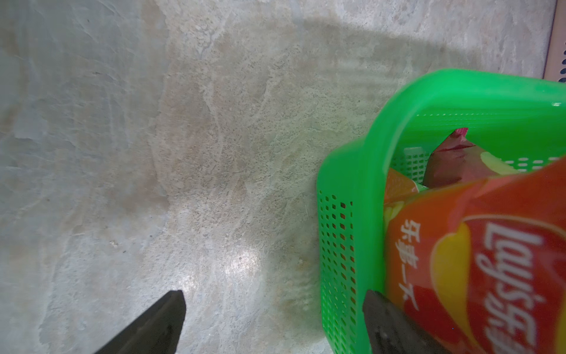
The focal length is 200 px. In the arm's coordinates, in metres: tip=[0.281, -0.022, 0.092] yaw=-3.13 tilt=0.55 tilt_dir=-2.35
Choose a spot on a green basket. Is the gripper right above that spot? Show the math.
Green basket: pixel (506, 124)
Spot straight below the gripper: (237, 240)
Offset right in the image ≈ 0.236 m
Offset up in the image ≈ 0.093 m
Image right, in the arm's axes = (cos(yaw), sin(yaw)) = (cos(-3.13), sin(-3.13)) = (-1.000, -0.012)
Image up, in the arm's axes = (-sin(yaw), cos(yaw)) = (0.012, -1.000)
Move = offset right × image right + offset up × image up = 0.236 × (-1.000, -0.012) + 0.093 × (0.012, -1.000) = (-0.235, -0.096) m
Target = tip + move = (0.281, -0.022) + (-0.235, -0.096) = (0.046, -0.118) m
Length of the move = √((-0.235)² + (-0.096)²) = 0.254 m
Lined up (within 0.02 m)? 0.254 ≥ 0.02, so no
